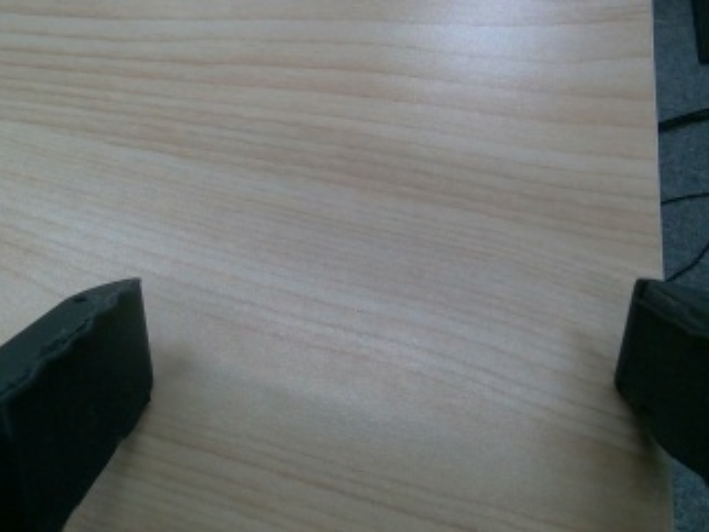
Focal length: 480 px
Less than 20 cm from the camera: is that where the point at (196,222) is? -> yes
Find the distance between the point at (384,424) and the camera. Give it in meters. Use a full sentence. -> The point at (384,424) lies at roughly 0.094 m from the camera.
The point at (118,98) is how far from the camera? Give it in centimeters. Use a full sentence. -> The range from the camera to the point at (118,98) is 13.0 cm.
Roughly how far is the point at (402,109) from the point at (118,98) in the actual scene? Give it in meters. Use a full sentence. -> The estimated distance from the point at (118,98) to the point at (402,109) is 0.077 m.
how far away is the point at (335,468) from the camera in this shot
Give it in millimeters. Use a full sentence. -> The point at (335,468) appears at a camera distance of 90 mm.
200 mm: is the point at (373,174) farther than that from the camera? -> no
